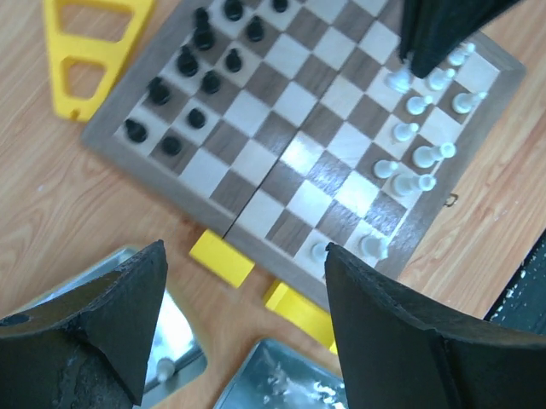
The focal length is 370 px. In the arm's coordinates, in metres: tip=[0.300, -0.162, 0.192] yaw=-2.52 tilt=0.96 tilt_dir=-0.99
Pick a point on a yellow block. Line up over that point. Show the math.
Yellow block: at (216, 255)
Going straight down, the gripper lands at: (235, 242)
Gap right in the image ≈ -0.016 m
Gap up in the image ≈ -0.010 m
Image right, in the arm's axes = (cos(yaw), sin(yaw)) = (cos(-2.52), sin(-2.52)) = (-0.813, -0.582)
Image up, in the arm's axes = (-sin(yaw), cos(yaw)) = (0.582, -0.813)
Move = gap right * image right + gap up * image up = -0.016 * (-0.813, -0.582) + (-0.010) * (0.582, -0.813) = (0.007, 0.017) m
Goal = tip + move = (0.300, -0.162) + (0.007, 0.017) = (0.307, -0.145) m
Distance to move = sqrt(0.007^2 + 0.017^2) = 0.018 m
Already lined up (within 0.02 m)? 0.018 < 0.02, so yes
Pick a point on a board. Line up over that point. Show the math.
Board: at (268, 178)
Going straight down, the gripper lands at: (235, 242)
Gap right in the image ≈ 0.028 m
Gap up in the image ≈ 0.054 m
Image right, in the arm's axes = (cos(yaw), sin(yaw)) = (cos(-2.52), sin(-2.52)) = (-0.813, -0.582)
Image up, in the arm's axes = (-sin(yaw), cos(yaw)) = (0.582, -0.813)
Move = gap right * image right + gap up * image up = 0.028 * (-0.813, -0.582) + 0.054 * (0.582, -0.813) = (0.009, -0.060) m
Goal = tip + move = (0.300, -0.162) + (0.009, -0.060) = (0.309, -0.222) m
Distance to move = sqrt(0.009^2 + (-0.060)^2) = 0.061 m
Already lined up (within 0.02 m)? 0.061 >= 0.02, so no
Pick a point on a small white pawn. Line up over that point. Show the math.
Small white pawn: at (464, 102)
Going straight down, the gripper lands at: (235, 242)
Gap right in the image ≈ 0.202 m
Gap up in the image ≈ 0.125 m
Image right, in the arm's axes = (cos(yaw), sin(yaw)) = (cos(-2.52), sin(-2.52)) = (-0.813, -0.582)
Image up, in the arm's axes = (-sin(yaw), cos(yaw)) = (0.582, -0.813)
Move = gap right * image right + gap up * image up = 0.202 * (-0.813, -0.582) + 0.125 * (0.582, -0.813) = (-0.091, -0.219) m
Goal = tip + move = (0.300, -0.162) + (-0.091, -0.219) = (0.209, -0.381) m
Distance to move = sqrt((-0.091)^2 + (-0.219)^2) = 0.237 m
Already lined up (within 0.02 m)? 0.237 >= 0.02, so no
